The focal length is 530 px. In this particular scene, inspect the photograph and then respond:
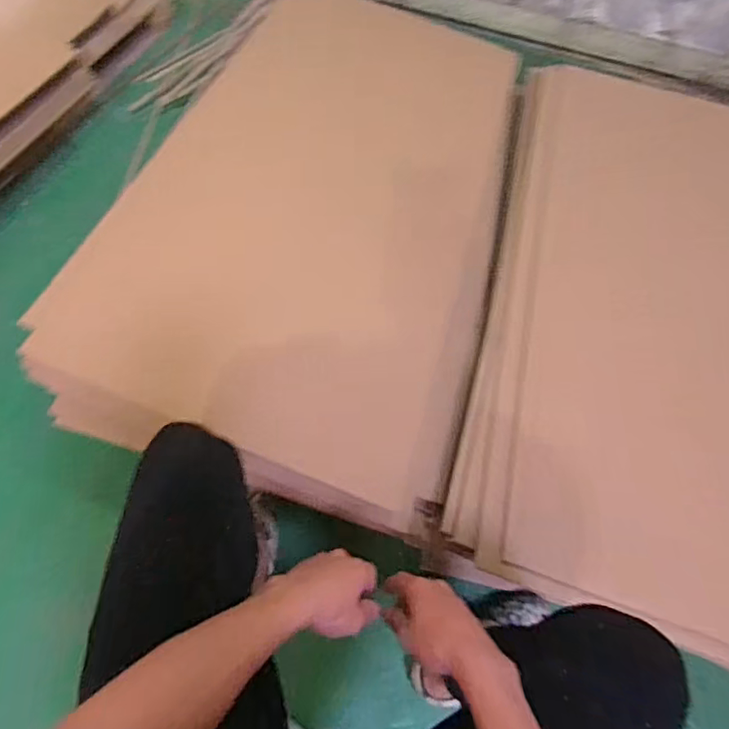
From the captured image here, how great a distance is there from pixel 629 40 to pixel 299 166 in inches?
47.69

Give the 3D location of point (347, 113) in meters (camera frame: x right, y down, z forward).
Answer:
(-0.042, -0.644, 1.264)

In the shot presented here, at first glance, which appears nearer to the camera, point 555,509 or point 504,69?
point 555,509

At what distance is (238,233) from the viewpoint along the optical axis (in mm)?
1156

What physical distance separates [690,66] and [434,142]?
3.493 feet

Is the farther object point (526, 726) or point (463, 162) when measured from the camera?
point (463, 162)

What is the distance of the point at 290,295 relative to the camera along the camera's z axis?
121.2cm

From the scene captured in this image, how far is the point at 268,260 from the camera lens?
1189 mm

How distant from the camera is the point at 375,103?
4.246 ft

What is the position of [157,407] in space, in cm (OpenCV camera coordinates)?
(-41.8, 8.2, 104.5)

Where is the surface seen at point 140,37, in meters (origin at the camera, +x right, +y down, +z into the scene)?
(-0.661, -0.971, 1.356)

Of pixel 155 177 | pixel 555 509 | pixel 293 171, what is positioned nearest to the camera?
pixel 555 509

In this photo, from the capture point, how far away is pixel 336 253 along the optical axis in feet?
4.060

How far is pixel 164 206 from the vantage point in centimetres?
105.7

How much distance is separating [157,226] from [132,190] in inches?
3.55

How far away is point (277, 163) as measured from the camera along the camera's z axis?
1191 millimetres

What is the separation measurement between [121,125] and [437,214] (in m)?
0.988

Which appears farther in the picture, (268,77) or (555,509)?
(268,77)

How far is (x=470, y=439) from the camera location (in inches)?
36.67

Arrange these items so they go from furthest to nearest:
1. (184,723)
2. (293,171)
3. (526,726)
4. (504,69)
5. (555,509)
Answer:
(504,69) > (293,171) > (555,509) > (526,726) > (184,723)

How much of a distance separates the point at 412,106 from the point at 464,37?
1.107ft

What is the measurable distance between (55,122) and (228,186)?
1.861 feet

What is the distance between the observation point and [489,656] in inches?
21.04
